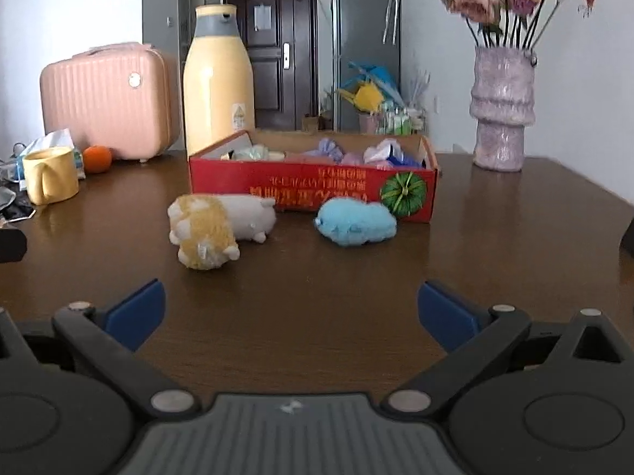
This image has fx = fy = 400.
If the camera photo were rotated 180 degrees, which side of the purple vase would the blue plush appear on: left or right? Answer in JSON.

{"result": "right"}

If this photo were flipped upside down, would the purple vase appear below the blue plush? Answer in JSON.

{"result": "yes"}

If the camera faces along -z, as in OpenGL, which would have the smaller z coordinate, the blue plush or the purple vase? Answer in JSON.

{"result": "the purple vase"}

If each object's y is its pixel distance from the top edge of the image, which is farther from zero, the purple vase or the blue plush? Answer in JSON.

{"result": "the blue plush"}

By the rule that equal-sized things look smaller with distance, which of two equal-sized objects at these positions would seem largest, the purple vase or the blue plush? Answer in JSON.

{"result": "the blue plush"}

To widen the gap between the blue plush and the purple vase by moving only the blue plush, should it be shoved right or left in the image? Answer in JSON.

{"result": "left"}

